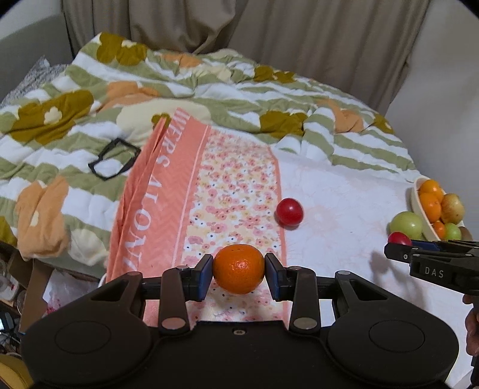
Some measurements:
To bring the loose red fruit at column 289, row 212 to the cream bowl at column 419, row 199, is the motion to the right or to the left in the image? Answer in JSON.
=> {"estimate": "right"}
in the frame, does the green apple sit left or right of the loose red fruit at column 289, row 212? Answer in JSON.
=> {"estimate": "right"}
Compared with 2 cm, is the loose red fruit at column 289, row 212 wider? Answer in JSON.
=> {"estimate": true}
